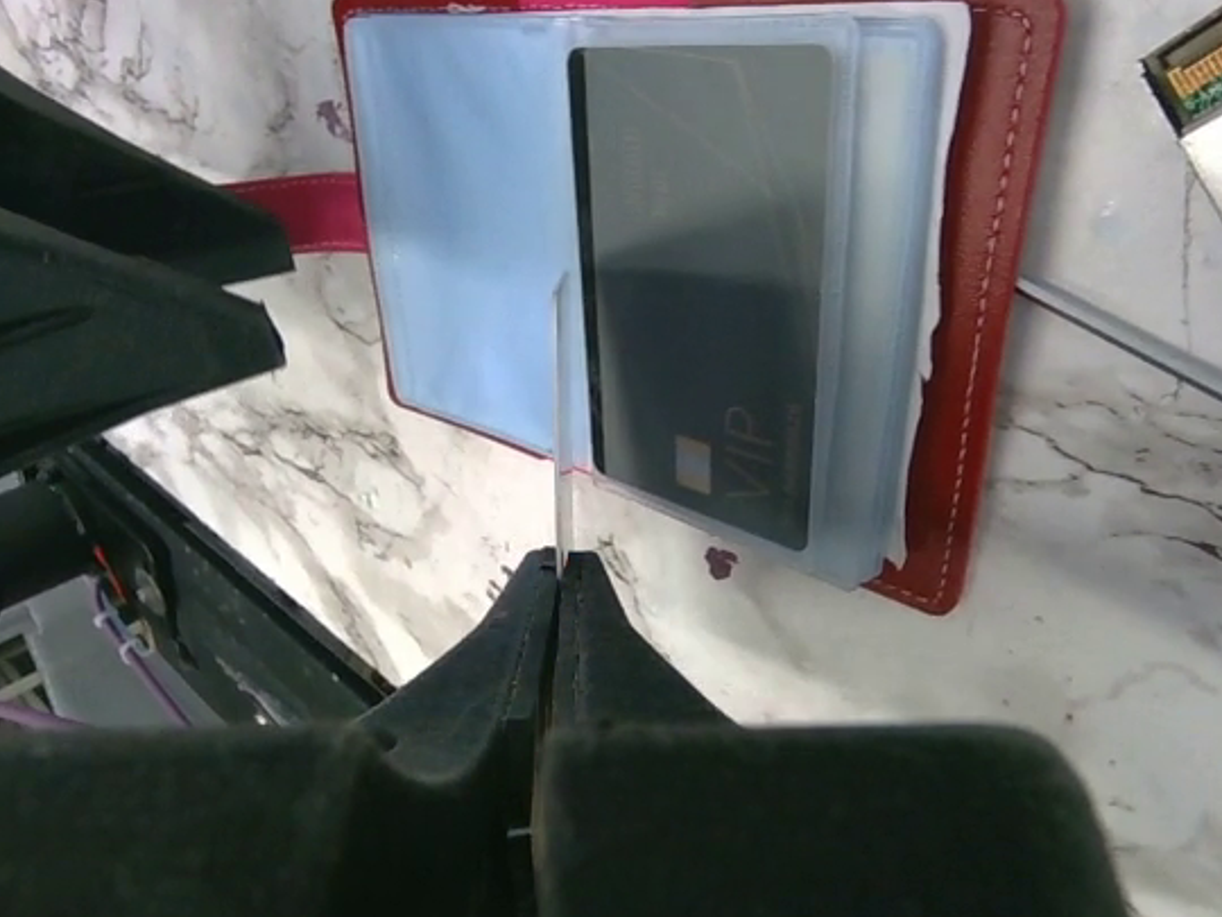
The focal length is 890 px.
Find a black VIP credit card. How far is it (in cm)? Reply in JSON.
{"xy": [700, 148], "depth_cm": 14.5}
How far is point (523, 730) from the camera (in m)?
0.076
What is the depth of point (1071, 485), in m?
0.140
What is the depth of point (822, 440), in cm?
15.1
